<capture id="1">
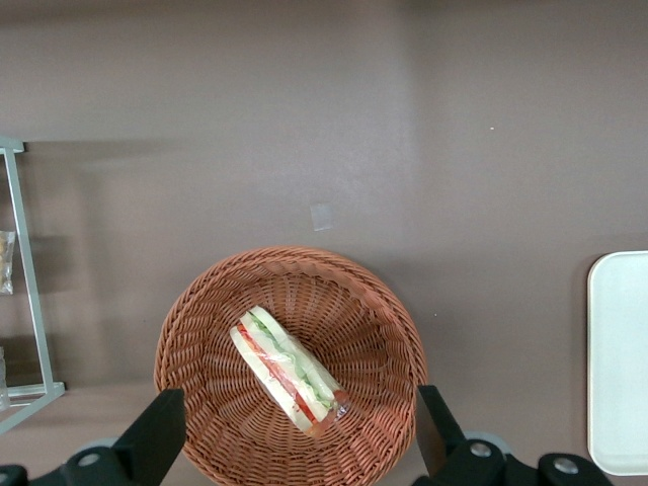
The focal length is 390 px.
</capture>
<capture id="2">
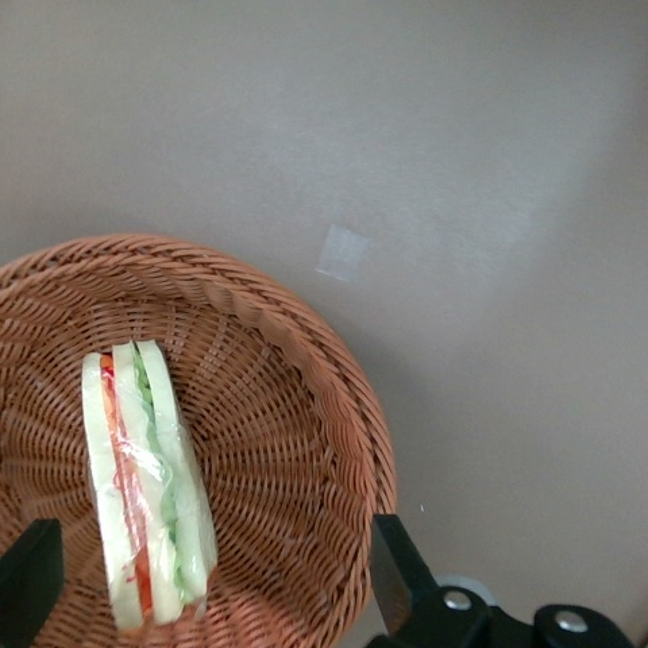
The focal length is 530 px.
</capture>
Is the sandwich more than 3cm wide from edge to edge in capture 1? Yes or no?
yes
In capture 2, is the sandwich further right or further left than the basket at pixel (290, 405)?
left
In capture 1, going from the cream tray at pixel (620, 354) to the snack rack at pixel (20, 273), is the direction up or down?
up
